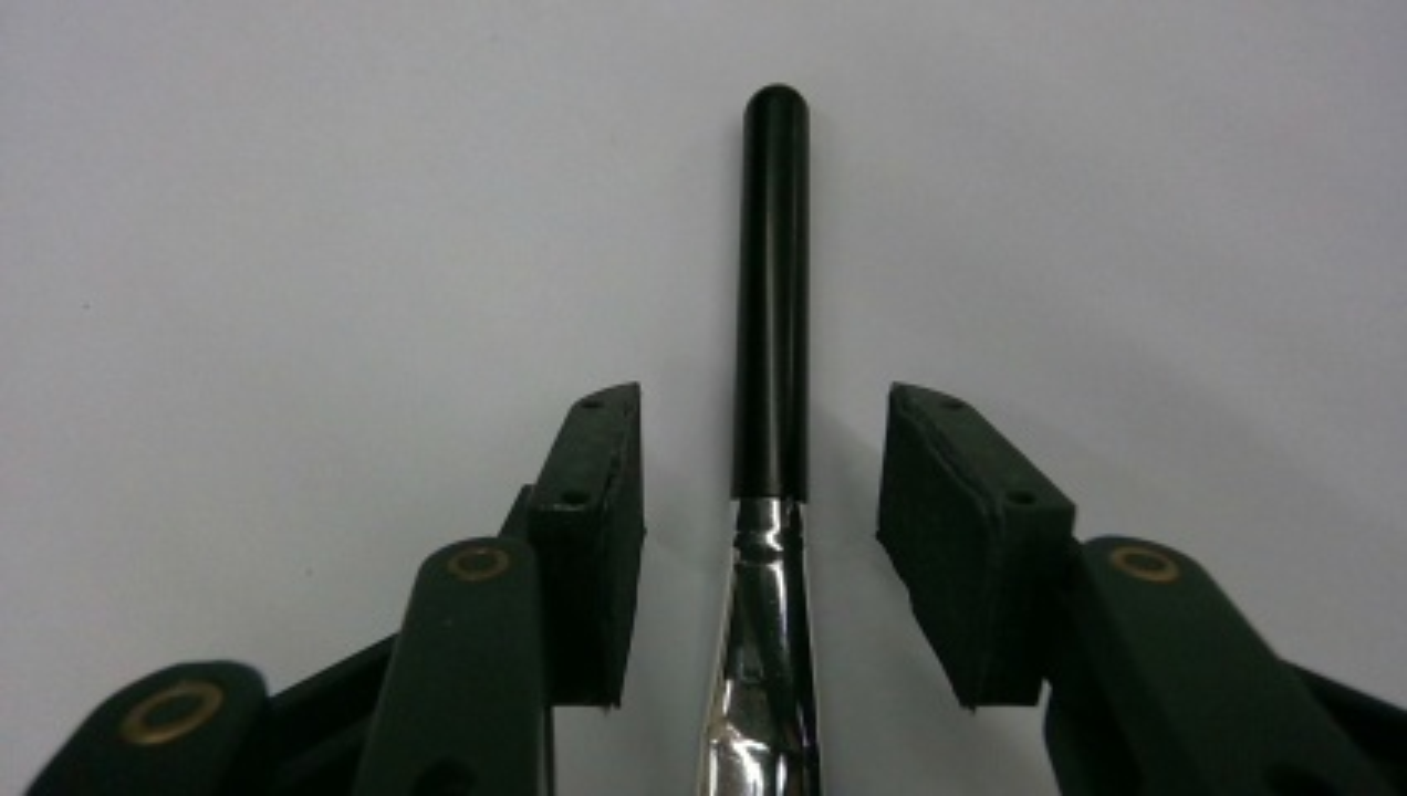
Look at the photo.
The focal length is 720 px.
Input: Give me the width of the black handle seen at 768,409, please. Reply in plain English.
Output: Looks like 1.0 cm.
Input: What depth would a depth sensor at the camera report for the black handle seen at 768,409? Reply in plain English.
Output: Approximately 11.1 cm.
